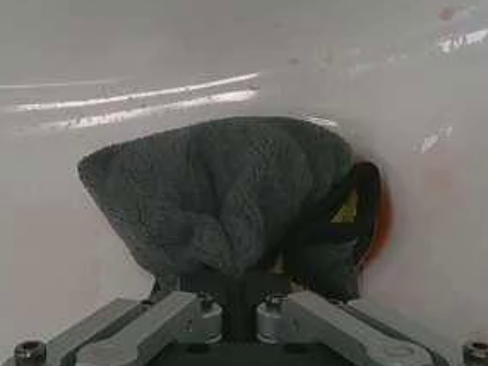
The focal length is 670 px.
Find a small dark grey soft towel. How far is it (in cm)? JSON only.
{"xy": [202, 195], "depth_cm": 20.4}
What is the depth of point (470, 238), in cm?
22.1
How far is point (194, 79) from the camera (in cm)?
27.3
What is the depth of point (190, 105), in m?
0.273
